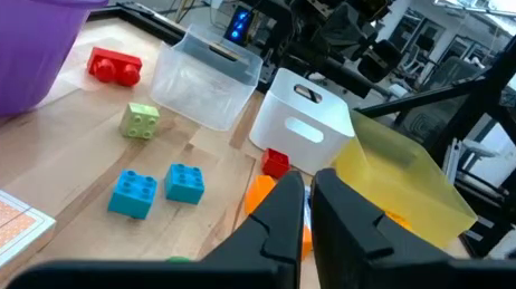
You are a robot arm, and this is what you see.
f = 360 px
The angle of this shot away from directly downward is 65 degrees.
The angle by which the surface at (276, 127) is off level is 87 degrees.
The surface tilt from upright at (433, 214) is 0 degrees.
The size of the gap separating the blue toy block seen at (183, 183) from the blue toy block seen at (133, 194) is 19 mm.
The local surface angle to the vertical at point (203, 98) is 9 degrees.
